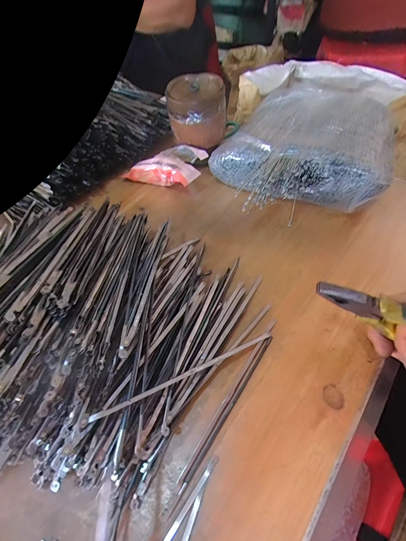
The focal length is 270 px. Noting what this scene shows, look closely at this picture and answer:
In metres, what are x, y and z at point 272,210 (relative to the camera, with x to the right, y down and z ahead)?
(0.097, -0.084, 0.373)

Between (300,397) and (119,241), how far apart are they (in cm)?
23.9

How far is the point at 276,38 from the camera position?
2023mm

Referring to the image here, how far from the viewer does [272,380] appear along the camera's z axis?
24.9 centimetres

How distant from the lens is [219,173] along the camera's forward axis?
0.396 meters

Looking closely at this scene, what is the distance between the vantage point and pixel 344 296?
0.208 meters

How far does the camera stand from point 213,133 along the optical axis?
1.331 ft

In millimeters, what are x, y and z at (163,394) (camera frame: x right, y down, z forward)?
(-34, 106, 228)

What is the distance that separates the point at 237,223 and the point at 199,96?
19.2 cm

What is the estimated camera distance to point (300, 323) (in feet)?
0.925

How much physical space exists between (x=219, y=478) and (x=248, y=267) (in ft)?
0.681

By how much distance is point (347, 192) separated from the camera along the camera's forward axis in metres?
0.336

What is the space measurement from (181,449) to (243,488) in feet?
0.184

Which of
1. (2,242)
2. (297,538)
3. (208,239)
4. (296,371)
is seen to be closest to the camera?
(297,538)

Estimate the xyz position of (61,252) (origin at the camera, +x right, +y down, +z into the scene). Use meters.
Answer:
(-0.140, -0.018, 0.265)

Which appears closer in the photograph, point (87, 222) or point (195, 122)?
point (87, 222)

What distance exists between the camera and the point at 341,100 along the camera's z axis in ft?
1.277

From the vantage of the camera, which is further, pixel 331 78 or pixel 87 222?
pixel 331 78

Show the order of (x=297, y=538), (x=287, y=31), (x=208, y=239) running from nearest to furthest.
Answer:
1. (x=297, y=538)
2. (x=208, y=239)
3. (x=287, y=31)

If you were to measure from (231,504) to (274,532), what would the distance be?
33 millimetres

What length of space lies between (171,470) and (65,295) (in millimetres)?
168

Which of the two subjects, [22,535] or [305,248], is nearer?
[22,535]

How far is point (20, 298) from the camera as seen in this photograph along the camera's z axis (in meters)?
0.210
